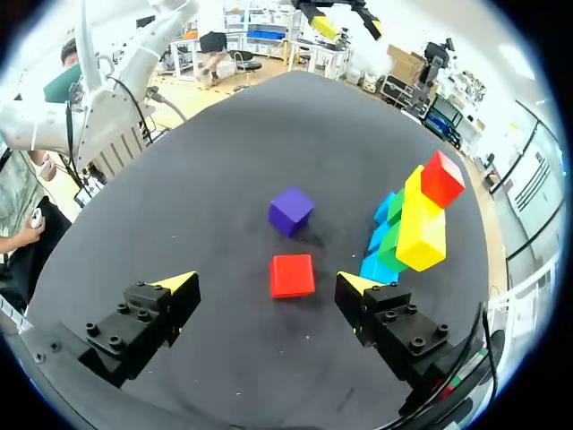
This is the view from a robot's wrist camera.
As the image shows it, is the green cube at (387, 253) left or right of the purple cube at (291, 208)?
Right
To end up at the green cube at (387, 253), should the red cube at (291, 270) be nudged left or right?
Right
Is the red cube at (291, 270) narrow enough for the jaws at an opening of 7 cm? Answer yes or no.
Yes
